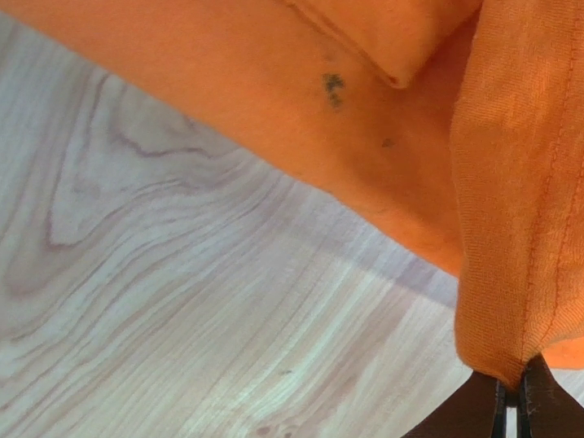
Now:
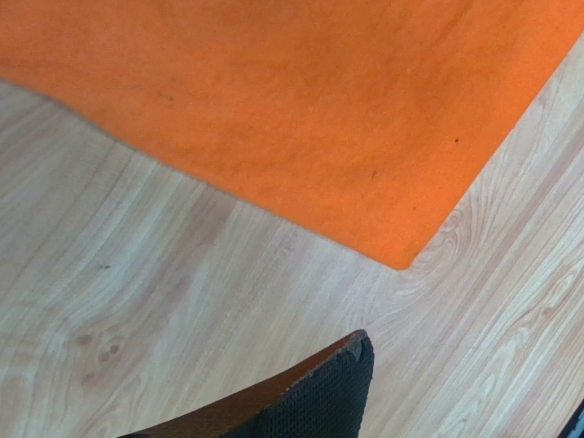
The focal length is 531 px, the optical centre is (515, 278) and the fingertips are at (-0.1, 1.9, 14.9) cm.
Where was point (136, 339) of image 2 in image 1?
[307, 426]
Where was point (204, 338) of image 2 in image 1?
[364, 420]
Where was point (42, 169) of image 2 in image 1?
[240, 296]
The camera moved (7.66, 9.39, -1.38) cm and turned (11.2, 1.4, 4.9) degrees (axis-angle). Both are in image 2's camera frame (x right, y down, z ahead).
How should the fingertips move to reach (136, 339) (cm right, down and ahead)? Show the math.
In image 1: (307, 426)
Lens distortion: small
With the camera's turn undone = (307, 426) rotated by (-11.2, -1.4, -4.9) degrees = (293, 568)
Shift in y = 568 − 339 = 229 px
Pixels from centre = 568 − 278 = 290 px
Depth = (focal length × move down − pixels from centre × move ahead) / shift = (531 × 9.39 − 290 × (-1.38)) / 229 = (4986.09 − (-400.2)) / 229 = 5386.29 / 229 = 23.5 cm
Right of the camera ≈ -17.0 cm
Down from the camera ≈ 2.7 cm
Offset = (right, down, depth) − fingertips = (-17.0, 2.7, 23.5) − (-0.1, 1.9, 14.9) = (-16.9, 0.8, 8.6) cm
Between the fingers? no
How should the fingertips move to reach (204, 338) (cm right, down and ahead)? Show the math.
In image 1: (364, 420)
Lens distortion: small
With the camera's turn undone = (364, 420) rotated by (-11.2, -1.4, -4.9) degrees = (356, 555)
Shift in y = 555 − 338 = 217 px
Pixels from centre = 555 − 278 = 277 px
Depth = (focal length × move down − pixels from centre × move ahead) / shift = (531 × 9.39 − 277 × (-1.38)) / 217 = (4986.09 − (-382.26)) / 217 = 5368.35 / 217 = 24.7 cm
Right of the camera ≈ -14.7 cm
Down from the camera ≈ 2.8 cm
Offset = (right, down, depth) − fingertips = (-14.7, 2.8, 24.7) − (-0.1, 1.9, 14.9) = (-14.6, 0.9, 9.8) cm
Between the fingers? no
